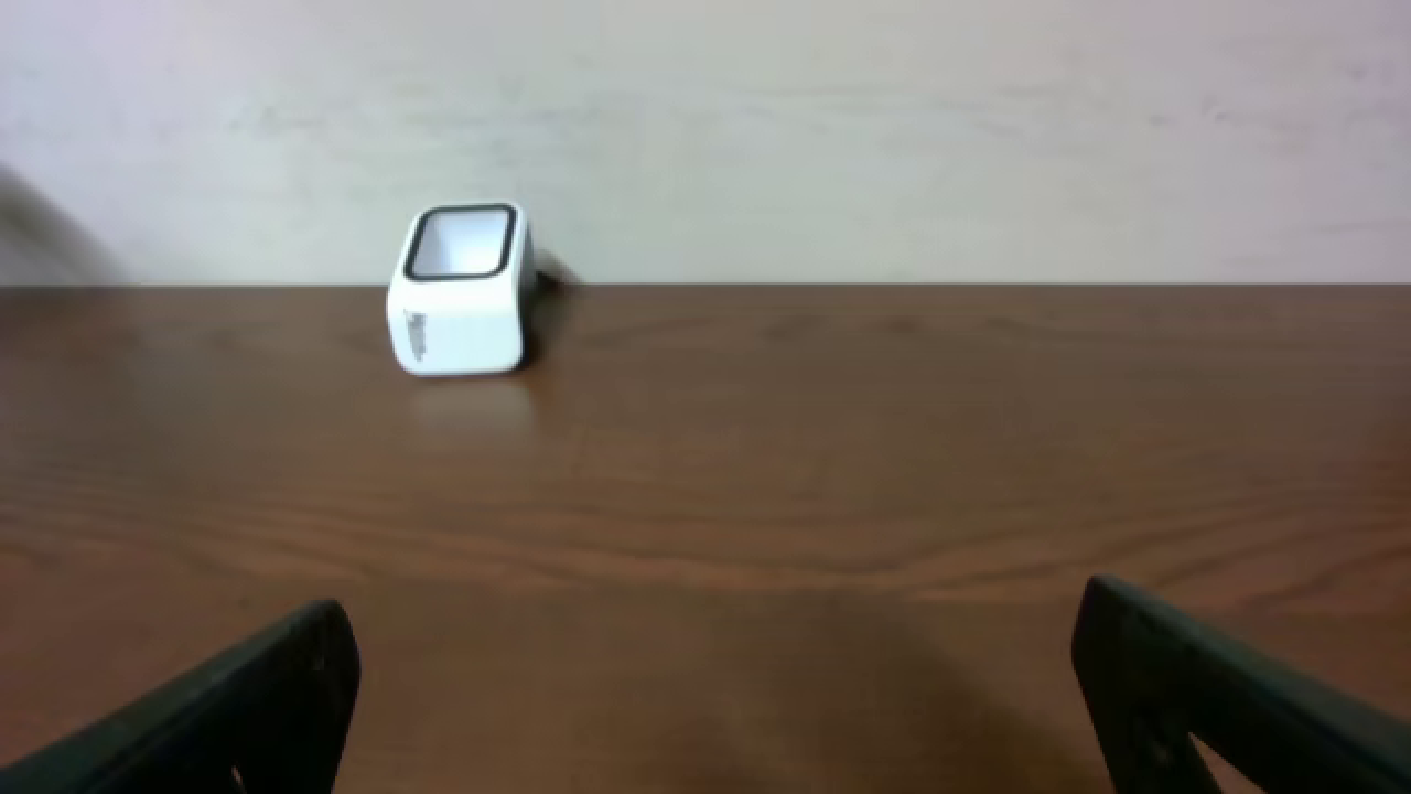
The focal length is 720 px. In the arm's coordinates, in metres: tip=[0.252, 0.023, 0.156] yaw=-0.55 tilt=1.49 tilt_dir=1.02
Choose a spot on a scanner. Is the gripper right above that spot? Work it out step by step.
Scanner: at (461, 292)
Going straight down, the gripper lands: below the image
Gap right in the image ≈ -0.159 m
Gap up in the image ≈ 0.370 m
Image right, in the arm's axes = (cos(yaw), sin(yaw)) = (cos(-0.55), sin(-0.55)) = (0.853, -0.523)
Image up, in the arm's axes = (-sin(yaw), cos(yaw)) = (0.523, 0.853)
Move = gap right × image right + gap up × image up = -0.159 × (0.853, -0.523) + 0.370 × (0.523, 0.853) = (0.058, 0.399) m
Goal = tip + move = (0.252, 0.023) + (0.058, 0.399) = (0.310, 0.422) m
Distance to move = √(0.058² + 0.399²) = 0.403 m
Lined up (within 0.02 m)? 0.403 ≥ 0.02, so no
